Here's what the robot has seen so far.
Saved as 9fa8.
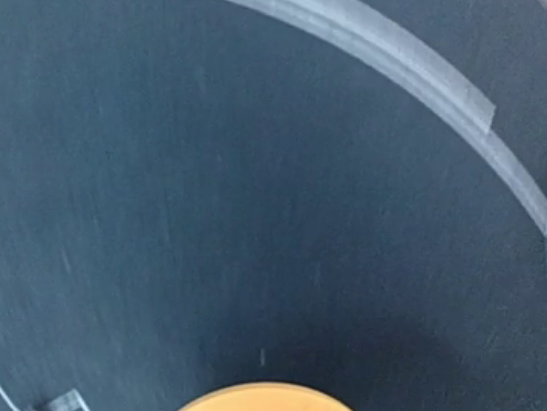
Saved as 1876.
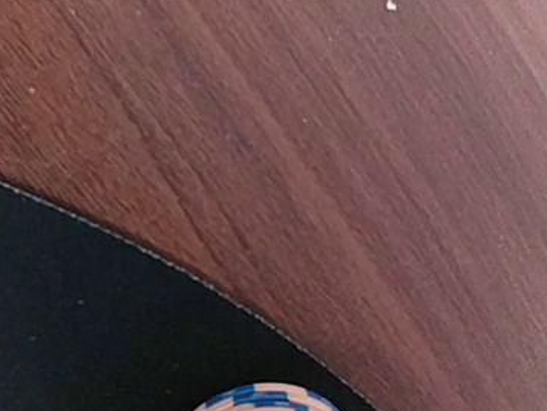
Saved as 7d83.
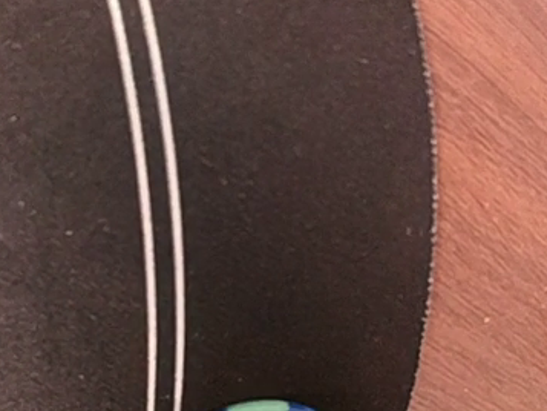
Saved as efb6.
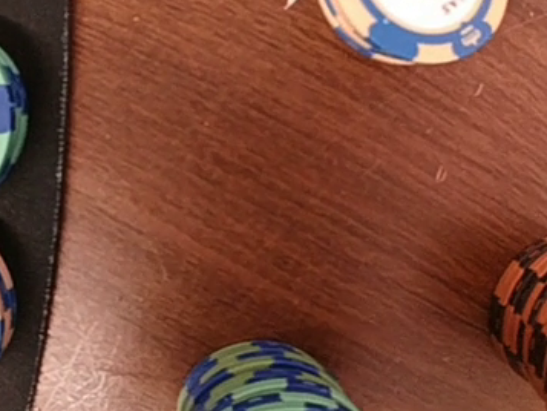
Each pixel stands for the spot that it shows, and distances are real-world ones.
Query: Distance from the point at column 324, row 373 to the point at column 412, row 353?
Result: About 29 mm.
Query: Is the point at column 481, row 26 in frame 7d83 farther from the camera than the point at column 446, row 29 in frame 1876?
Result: Nope.
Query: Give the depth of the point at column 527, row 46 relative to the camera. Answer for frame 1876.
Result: About 167 mm.
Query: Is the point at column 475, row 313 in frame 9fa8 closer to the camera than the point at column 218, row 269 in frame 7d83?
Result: Nope.
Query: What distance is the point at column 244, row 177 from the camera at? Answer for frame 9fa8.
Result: About 124 mm.
